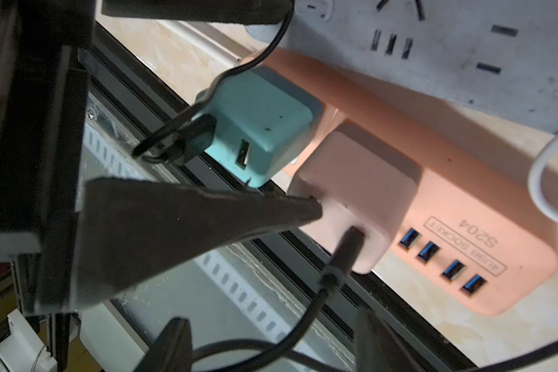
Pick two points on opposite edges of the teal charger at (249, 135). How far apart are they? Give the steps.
Real size ~ 4.7 cm
Opposite edges: (226, 168), (288, 81)
Size in the image = sqrt((288 - 226)**2 + (168 - 81)**2) = 107 px
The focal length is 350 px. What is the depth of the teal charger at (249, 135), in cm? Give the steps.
Distance from the camera = focal length * real size / size in the image = 350 * 4.7 / 107 = 15.4 cm
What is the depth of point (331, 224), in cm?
13.1
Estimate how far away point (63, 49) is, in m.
0.096
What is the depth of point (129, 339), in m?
0.475
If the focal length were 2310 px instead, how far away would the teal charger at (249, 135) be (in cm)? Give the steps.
Distance from the camera = focal length * real size / size in the image = 2310 * 4.7 / 107 = 101.5 cm
